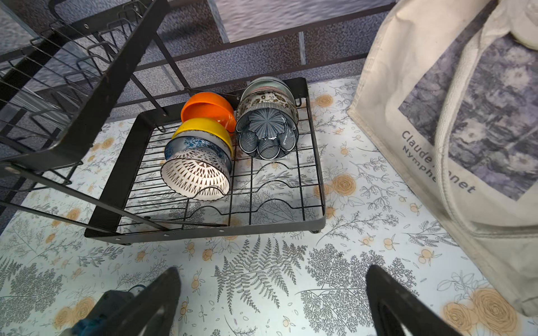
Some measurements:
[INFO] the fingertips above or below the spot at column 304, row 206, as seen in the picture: Below.
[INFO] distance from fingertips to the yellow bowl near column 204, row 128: 28.4 centimetres.
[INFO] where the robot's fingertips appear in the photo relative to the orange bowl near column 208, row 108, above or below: Below.
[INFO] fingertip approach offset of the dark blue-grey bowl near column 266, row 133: 31.8 centimetres.
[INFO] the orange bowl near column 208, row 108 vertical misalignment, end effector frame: 2.0 centimetres up.
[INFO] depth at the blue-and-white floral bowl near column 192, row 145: 30.4 centimetres.
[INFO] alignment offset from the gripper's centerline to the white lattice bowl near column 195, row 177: 15.5 centimetres to the left and 9.3 centimetres down.
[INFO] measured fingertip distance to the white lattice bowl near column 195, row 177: 32.0 centimetres.
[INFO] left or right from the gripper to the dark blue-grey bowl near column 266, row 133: Left.
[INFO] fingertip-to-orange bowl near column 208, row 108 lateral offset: 13.1 centimetres to the left.
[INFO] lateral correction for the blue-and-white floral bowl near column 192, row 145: 13.1 centimetres to the left.
